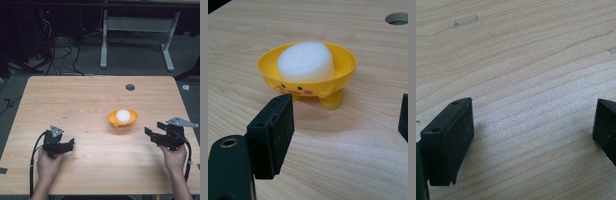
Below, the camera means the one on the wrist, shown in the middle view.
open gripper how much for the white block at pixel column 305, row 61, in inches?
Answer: 2.5 in wide.
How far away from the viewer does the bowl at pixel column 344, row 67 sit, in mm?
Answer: Looks like 218 mm.
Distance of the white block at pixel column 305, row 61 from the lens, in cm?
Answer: About 19.7 cm.
